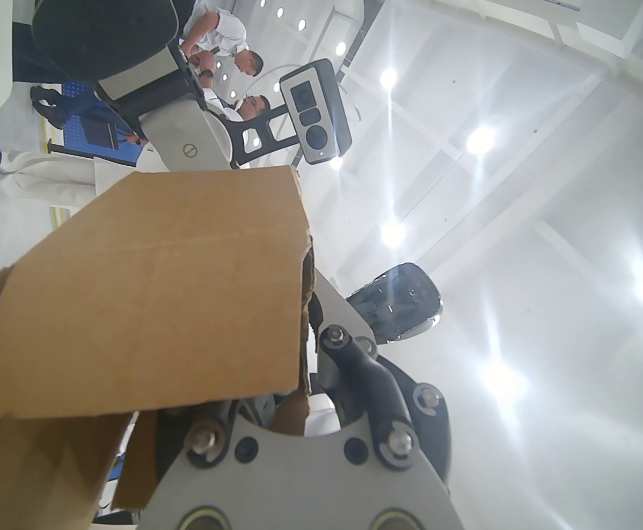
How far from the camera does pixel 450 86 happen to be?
3.84 metres

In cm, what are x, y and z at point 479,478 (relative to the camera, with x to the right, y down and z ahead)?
(195.9, 263.3, 305.3)

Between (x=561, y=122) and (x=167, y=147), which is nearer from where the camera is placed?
(x=167, y=147)

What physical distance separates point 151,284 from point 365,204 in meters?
4.85

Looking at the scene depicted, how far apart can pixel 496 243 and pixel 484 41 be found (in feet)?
9.37

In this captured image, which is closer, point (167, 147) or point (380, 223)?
point (167, 147)

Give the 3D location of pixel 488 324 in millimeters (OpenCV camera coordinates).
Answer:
(2201, 780, 3439)

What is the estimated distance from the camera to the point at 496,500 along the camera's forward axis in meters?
2.86

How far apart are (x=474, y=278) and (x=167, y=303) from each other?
4.17m

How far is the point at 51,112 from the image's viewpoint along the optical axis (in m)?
1.86

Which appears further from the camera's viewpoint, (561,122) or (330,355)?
(561,122)

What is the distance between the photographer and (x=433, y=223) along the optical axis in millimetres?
4141

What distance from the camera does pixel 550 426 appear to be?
277.7cm

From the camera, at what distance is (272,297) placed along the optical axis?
0.07 metres

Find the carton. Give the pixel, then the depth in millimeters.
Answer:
[152,297], 64 millimeters

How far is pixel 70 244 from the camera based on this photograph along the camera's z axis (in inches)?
2.78

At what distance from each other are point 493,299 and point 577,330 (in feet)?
2.94

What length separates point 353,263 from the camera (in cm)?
490.9
